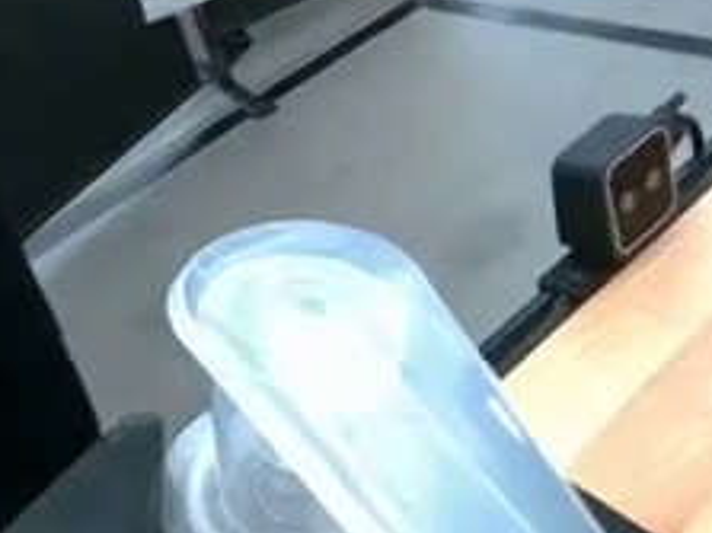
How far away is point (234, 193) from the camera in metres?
2.23

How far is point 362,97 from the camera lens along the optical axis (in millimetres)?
2441

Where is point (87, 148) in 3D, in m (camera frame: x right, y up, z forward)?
(-0.615, 0.270, 2.284)

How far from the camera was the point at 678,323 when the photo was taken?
436 millimetres

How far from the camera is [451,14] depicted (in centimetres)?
269.1

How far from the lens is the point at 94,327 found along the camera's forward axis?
1933mm

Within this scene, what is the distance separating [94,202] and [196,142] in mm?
299

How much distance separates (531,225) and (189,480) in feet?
5.97

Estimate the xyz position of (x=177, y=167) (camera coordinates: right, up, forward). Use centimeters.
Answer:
(-42.7, 23.3, 239.0)

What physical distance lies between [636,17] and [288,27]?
93.0 cm

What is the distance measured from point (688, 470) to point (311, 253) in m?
0.31

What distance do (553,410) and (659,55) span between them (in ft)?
6.53

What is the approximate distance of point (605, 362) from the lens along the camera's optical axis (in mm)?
426

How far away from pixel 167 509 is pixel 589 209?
388 millimetres

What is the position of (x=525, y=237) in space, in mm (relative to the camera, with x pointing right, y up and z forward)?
(280, 49, 1846)

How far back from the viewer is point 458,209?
1.97 meters

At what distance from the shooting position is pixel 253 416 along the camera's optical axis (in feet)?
0.26

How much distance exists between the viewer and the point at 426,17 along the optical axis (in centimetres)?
271.1
